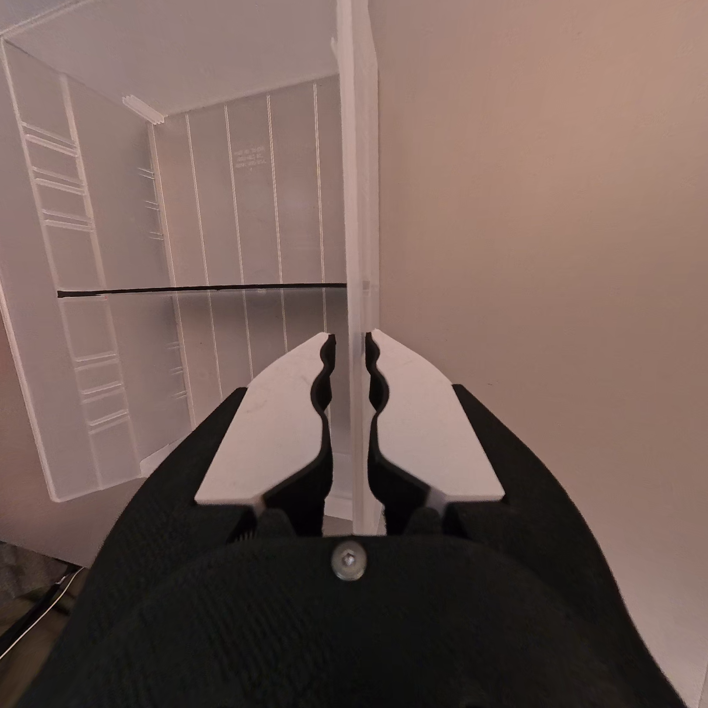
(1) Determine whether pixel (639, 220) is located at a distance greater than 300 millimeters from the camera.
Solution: Nope
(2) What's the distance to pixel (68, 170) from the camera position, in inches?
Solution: 7.4 inches
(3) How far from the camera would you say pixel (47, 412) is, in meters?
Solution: 0.187 meters
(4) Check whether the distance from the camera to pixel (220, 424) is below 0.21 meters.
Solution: Yep
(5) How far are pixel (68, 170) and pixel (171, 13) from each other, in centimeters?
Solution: 11.0 centimeters
